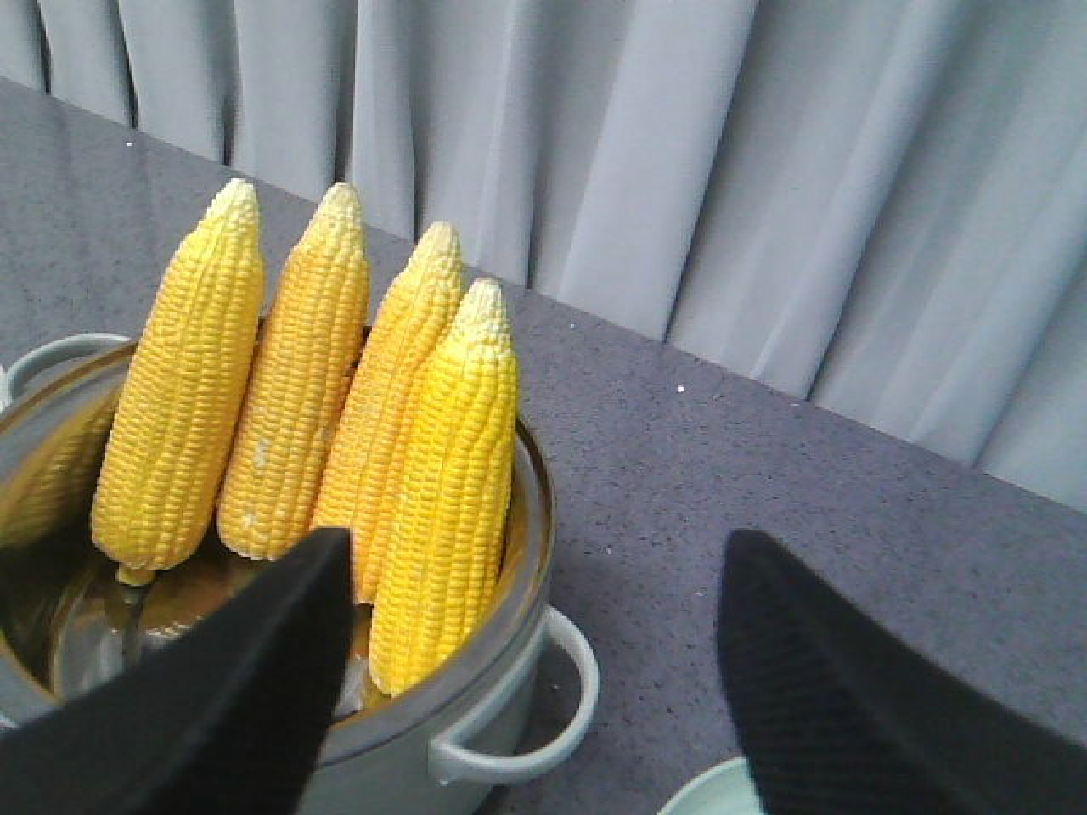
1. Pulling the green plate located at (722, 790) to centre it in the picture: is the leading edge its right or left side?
Left
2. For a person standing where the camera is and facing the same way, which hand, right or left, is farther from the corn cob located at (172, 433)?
Right
